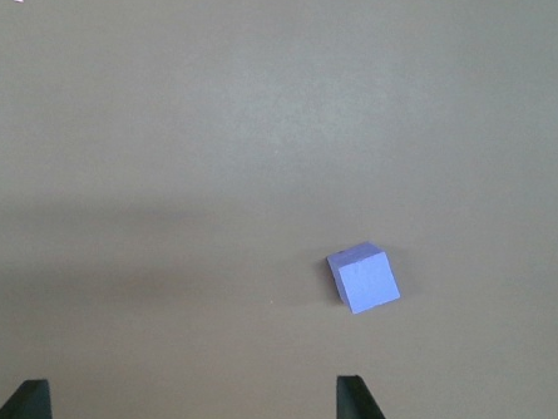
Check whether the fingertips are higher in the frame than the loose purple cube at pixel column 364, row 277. No.
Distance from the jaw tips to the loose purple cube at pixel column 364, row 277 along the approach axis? 39.0 cm.
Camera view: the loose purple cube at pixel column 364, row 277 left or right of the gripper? Right.
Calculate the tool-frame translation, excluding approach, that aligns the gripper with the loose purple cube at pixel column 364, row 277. Right: 17.3 cm; down: 6.9 cm.
